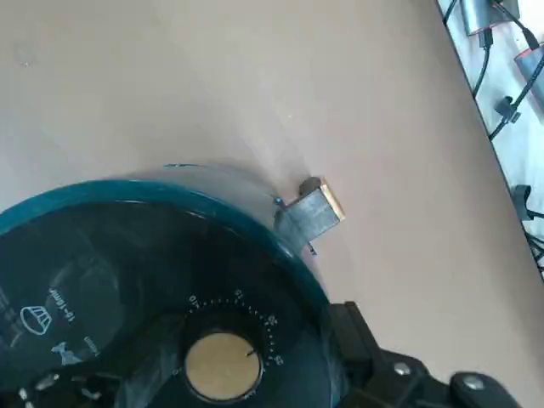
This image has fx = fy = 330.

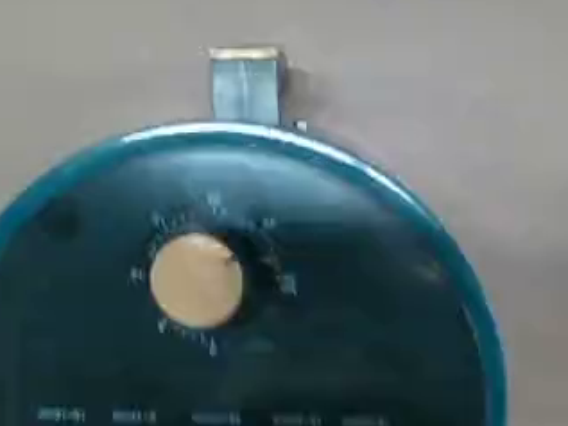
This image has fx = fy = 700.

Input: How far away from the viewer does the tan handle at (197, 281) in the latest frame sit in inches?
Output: 8.9 in
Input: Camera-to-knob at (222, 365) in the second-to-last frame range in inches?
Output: 5.3 in
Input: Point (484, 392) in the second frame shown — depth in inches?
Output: 9.5 in
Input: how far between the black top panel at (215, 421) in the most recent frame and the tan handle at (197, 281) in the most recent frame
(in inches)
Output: 2.3 in
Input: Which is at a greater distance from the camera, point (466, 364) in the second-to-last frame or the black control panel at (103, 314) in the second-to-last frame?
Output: Point (466, 364) in the second-to-last frame
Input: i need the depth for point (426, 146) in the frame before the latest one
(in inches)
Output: 16.2 in
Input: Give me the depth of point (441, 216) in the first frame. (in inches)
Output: 16.7 in
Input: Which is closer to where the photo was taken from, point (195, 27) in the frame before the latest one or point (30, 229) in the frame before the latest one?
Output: Point (30, 229) in the frame before the latest one
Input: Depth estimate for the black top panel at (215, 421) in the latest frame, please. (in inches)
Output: 9.8 in
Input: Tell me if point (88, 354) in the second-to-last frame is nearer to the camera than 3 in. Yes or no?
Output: No
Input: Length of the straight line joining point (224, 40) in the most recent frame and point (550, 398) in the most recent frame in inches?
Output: 14.0 in
